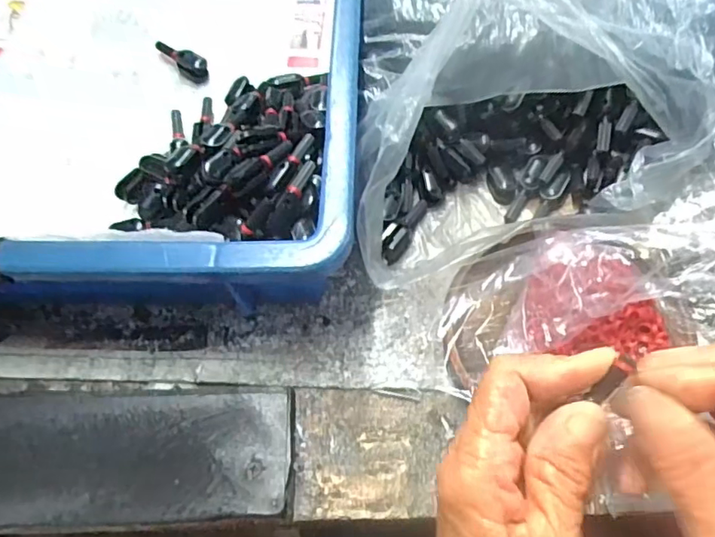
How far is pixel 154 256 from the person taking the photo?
23.1 cm

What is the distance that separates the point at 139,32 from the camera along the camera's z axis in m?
0.387

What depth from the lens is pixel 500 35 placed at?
0.281 m

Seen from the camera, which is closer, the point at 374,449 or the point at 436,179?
the point at 374,449

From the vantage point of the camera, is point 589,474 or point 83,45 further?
point 83,45

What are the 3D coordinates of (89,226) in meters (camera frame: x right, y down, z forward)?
(-0.146, -0.023, 0.305)

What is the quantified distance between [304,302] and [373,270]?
46 millimetres

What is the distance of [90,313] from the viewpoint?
30.4 centimetres

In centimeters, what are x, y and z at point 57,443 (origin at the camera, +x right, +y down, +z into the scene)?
(-14.1, 8.2, 26.3)

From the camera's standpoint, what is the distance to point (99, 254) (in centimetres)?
23.5

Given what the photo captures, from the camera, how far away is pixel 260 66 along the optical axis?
0.371 metres

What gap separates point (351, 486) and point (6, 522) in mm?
153

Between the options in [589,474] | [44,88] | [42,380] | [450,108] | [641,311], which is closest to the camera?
[589,474]

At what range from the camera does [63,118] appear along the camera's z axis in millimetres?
353

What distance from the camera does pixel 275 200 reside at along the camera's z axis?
271 millimetres

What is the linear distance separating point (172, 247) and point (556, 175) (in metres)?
0.210

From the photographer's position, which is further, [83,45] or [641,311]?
[83,45]

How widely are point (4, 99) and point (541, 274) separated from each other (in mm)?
352

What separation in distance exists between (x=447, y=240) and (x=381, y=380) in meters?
0.087

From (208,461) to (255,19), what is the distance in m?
0.300

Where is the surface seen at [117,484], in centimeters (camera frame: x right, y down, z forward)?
(-10.9, 9.8, 25.4)

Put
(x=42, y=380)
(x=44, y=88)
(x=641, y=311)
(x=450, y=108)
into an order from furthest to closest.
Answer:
1. (x=44, y=88)
2. (x=450, y=108)
3. (x=42, y=380)
4. (x=641, y=311)

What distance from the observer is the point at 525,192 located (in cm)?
31.2
